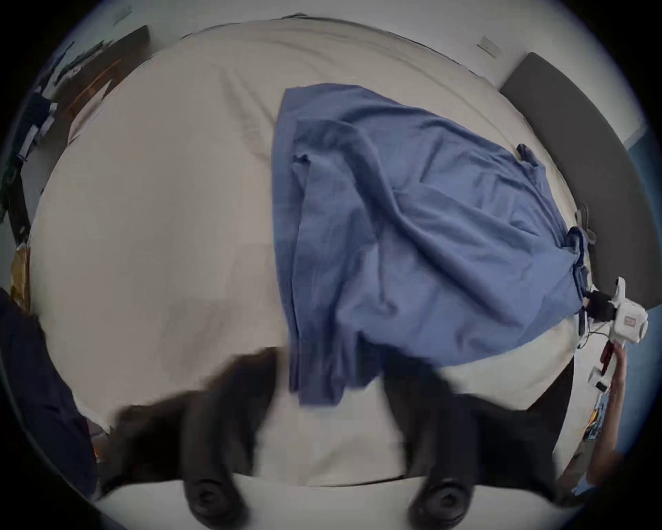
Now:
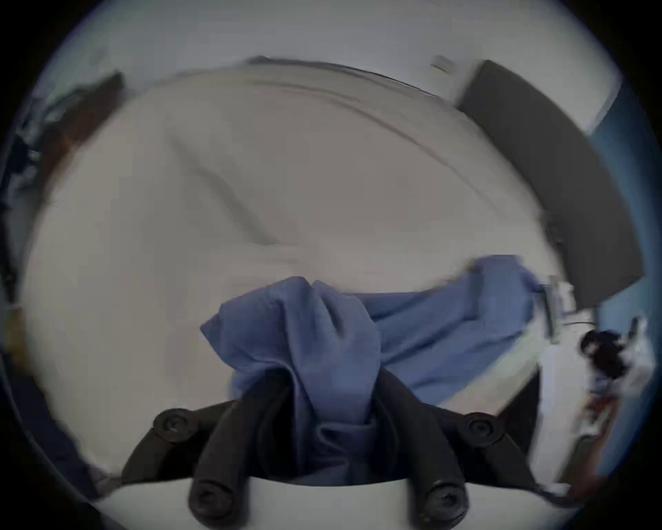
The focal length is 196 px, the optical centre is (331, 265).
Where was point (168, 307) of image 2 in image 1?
[190, 191]
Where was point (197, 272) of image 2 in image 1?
[238, 155]
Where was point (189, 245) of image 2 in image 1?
[234, 132]
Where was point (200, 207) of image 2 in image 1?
[253, 104]
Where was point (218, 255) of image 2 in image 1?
[269, 142]
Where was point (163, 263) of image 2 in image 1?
[195, 148]
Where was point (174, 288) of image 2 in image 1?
[204, 170]
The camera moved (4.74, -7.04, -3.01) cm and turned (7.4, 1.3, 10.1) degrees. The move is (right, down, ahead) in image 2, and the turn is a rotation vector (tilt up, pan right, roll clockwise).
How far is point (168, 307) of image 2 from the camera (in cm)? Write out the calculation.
Match in image 1: (190, 191)
Lens distortion: too large to triangulate
Estimated depth: about 16.4 cm
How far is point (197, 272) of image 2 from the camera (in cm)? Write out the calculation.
Match in image 1: (238, 155)
Lens distortion: too large to triangulate
Estimated depth: about 18.4 cm
